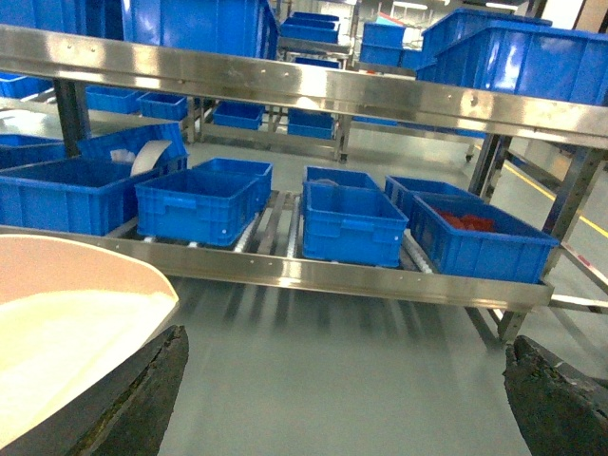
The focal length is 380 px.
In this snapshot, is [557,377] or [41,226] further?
[41,226]

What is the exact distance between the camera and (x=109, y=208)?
3.883 feet

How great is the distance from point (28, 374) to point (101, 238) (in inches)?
40.30

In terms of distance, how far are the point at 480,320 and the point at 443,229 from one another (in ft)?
2.137

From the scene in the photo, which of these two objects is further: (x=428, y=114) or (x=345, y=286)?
(x=345, y=286)

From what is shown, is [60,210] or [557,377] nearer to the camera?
[557,377]

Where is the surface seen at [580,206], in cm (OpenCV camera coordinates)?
(89.8, -9.6, 126.8)

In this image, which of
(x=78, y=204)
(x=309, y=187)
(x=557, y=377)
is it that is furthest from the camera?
(x=309, y=187)

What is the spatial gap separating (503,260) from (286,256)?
694 mm

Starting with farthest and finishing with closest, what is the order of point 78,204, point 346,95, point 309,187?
point 309,187 > point 78,204 > point 346,95

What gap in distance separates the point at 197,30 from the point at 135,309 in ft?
2.735

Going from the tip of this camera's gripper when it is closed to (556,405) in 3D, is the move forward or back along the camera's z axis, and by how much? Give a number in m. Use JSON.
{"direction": "back", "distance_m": 0.023}

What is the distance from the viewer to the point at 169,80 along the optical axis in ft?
3.055

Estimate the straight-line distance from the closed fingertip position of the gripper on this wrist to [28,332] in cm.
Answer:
27.5

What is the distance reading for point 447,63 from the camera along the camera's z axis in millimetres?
1201

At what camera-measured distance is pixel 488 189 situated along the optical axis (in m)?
1.881

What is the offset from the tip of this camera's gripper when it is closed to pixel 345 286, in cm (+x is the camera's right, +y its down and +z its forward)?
(9.5, 13.7, 109.1)

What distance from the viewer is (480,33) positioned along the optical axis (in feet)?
3.177

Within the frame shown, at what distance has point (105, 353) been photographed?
25.9cm

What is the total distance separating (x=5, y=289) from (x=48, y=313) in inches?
1.46

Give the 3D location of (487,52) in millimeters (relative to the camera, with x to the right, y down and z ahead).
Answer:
(435, -454, 940)

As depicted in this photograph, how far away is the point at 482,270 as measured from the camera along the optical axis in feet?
4.023

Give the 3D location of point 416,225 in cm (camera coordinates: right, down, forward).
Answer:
(41.8, -3.9, 152.4)

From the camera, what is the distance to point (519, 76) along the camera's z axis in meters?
0.953

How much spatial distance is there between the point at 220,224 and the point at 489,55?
2.877 ft

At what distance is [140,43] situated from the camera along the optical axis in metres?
0.925

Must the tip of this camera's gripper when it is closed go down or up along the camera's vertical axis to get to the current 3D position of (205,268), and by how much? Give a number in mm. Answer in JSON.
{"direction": "down", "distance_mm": 80}
